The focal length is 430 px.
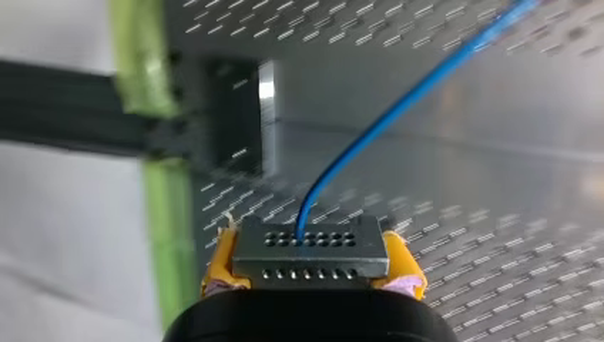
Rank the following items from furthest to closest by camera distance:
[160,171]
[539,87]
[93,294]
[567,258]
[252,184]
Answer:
[93,294], [160,171], [252,184], [567,258], [539,87]

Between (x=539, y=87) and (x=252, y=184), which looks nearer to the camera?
(x=539, y=87)

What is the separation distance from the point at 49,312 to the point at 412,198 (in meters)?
0.487

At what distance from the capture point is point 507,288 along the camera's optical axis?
13.26 inches

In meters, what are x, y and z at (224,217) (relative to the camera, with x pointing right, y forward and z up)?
(-0.075, 0.402, -0.032)

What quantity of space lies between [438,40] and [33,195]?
450 millimetres

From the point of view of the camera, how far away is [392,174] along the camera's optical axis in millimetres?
336

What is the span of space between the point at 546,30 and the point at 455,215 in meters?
0.140

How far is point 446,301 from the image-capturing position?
1.174ft

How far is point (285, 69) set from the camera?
13.17 inches

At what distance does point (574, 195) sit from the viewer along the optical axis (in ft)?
0.978

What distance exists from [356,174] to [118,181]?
24.3 centimetres

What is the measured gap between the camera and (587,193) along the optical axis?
0.968ft

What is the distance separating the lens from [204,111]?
0.370 metres

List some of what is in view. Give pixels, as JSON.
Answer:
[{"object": "blue cable", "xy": [398, 113]}, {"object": "grey multi-hole connector", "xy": [311, 250]}]

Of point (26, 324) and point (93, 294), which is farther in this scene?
point (26, 324)

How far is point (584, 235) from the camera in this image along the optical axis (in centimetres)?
30.5

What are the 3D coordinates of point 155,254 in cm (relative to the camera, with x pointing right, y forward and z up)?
(-15.4, 44.7, -7.4)
